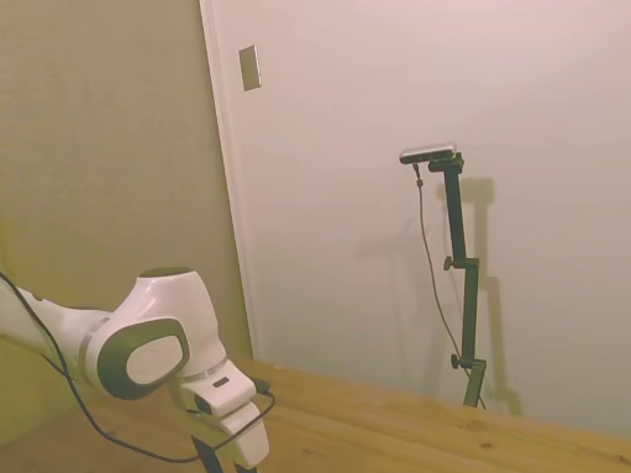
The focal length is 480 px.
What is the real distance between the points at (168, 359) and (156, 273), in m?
0.106
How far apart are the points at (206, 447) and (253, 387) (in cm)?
17.7
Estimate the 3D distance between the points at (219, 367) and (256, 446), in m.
0.108
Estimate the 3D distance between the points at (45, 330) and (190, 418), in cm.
23.1
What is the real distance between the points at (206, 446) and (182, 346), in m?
0.226
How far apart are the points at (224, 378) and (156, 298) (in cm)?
13.5
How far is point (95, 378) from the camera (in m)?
0.529
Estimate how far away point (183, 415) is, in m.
0.704
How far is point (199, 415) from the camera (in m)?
0.663
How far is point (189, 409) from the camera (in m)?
0.639
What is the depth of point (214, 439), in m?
0.646
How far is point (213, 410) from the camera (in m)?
0.578
